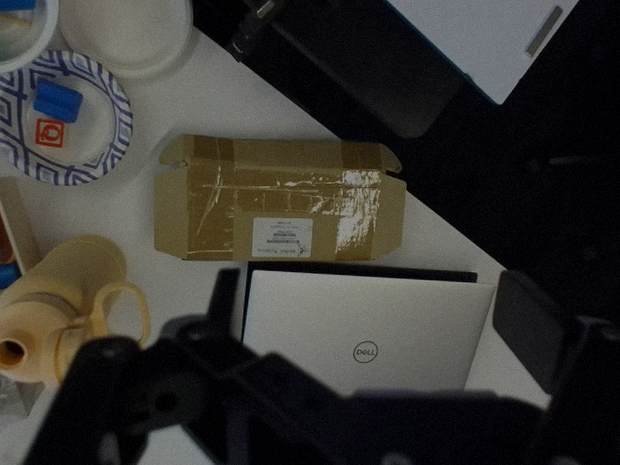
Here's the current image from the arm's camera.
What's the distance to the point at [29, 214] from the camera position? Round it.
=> Looks like 22 inches.
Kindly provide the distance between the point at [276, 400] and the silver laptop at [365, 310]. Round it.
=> Straight line: 22 inches.
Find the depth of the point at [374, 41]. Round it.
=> It's roughly 19 inches from the lens.
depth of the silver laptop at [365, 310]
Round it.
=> I'd estimate 25 inches.
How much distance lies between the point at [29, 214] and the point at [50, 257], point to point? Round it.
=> approx 4 inches
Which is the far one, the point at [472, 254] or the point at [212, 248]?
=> The point at [472, 254] is further.
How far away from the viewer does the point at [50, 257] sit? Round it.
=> It's about 19 inches away.
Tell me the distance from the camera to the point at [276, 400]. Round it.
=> About 3 inches from the camera.
